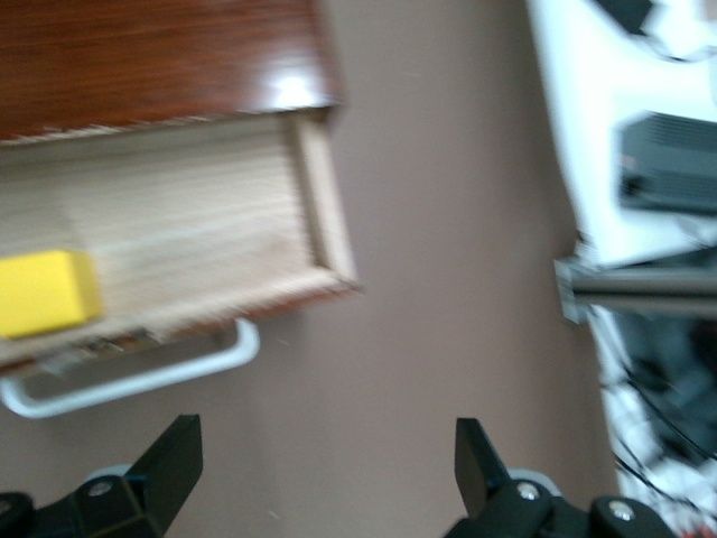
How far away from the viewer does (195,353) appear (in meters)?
0.46

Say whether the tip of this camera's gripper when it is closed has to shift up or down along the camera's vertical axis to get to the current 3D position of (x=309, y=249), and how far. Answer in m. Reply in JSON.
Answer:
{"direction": "up", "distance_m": 0.078}

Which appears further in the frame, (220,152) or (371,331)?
(371,331)

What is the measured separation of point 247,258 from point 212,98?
129 millimetres

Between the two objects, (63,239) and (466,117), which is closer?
(63,239)

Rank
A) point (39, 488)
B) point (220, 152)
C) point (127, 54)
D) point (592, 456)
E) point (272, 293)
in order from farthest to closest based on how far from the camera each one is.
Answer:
point (592, 456) > point (39, 488) > point (220, 152) > point (272, 293) > point (127, 54)

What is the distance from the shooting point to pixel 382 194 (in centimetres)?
52.6

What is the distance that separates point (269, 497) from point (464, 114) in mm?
517

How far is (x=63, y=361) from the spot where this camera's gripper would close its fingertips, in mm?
214

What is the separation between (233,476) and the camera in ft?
1.53

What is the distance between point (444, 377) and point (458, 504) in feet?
0.53

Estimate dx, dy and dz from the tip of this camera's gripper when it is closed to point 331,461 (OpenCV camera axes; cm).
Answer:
(-2.4, 15.9, 33.2)

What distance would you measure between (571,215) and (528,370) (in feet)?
0.73

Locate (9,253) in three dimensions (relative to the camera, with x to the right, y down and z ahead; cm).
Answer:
(-25.7, -1.2, 31.4)

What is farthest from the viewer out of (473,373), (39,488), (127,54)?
(473,373)

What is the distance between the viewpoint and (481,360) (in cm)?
55.4

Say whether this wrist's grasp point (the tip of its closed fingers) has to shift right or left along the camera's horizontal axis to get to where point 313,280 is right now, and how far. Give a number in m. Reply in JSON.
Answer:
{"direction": "left", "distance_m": 0.025}

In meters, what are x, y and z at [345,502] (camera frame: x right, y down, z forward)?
(-0.018, 0.268, 0.498)

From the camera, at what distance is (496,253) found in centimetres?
56.5

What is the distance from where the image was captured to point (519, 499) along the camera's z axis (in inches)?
3.98

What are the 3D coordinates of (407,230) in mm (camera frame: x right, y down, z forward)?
(56, -50, 533)

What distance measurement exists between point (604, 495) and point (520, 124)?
52.6 centimetres

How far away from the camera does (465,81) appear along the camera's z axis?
1.847 ft

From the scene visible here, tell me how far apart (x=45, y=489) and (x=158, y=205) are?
0.31 m

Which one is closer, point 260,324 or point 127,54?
point 127,54

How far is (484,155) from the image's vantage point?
566 millimetres

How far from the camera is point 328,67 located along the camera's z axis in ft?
0.96
